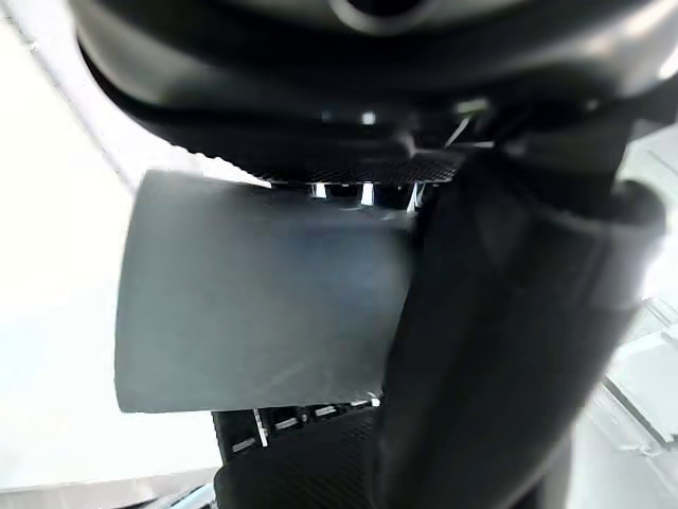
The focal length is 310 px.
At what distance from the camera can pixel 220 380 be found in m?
0.071

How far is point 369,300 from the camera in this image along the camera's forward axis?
7.5cm

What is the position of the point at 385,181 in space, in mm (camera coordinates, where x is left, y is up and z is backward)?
(-8, 21, -75)

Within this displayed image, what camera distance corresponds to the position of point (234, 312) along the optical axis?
7.0cm

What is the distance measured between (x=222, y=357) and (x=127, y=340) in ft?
0.065

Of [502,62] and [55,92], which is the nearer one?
[502,62]

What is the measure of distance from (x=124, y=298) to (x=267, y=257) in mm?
31

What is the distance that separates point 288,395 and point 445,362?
4.0 centimetres

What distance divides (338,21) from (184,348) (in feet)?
0.218

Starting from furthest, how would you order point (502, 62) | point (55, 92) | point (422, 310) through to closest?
point (55, 92), point (422, 310), point (502, 62)

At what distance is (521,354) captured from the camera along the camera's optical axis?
49mm

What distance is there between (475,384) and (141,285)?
2.73 inches

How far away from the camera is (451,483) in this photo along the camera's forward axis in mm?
61

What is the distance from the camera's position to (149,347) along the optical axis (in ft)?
0.223

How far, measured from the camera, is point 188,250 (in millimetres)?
69

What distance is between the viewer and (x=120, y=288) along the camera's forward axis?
0.067 m

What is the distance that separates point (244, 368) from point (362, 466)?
102mm

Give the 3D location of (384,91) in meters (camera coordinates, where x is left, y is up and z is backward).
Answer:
(-0.005, 0.026, -0.047)

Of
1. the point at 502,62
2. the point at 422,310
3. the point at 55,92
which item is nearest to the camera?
the point at 502,62

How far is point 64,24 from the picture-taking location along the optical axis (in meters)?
0.437

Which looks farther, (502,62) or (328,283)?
(328,283)

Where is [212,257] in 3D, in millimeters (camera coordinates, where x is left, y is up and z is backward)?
(31, 3, -70)

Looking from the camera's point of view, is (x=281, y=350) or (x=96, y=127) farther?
(x=96, y=127)
